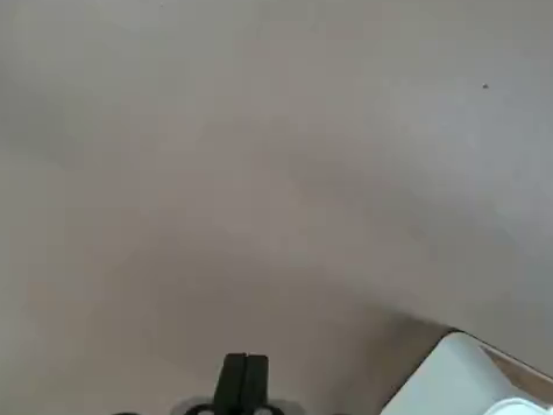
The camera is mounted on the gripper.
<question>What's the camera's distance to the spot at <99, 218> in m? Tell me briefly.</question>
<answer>The range from the camera to the spot at <99, 218> is 0.374 m.</answer>
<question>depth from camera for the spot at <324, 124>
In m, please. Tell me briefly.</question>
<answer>Measured from the camera, the spot at <324, 124> is 0.360 m away.</answer>
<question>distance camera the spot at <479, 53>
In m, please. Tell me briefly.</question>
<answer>The camera is separated from the spot at <479, 53> by 0.350 m.</answer>
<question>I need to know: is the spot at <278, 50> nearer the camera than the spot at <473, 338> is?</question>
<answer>Yes</answer>
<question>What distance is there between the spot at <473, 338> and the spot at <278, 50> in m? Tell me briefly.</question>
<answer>The distance separating the spot at <473, 338> and the spot at <278, 50> is roughly 0.319 m.</answer>
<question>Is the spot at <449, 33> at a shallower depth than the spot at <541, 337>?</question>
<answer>Yes</answer>
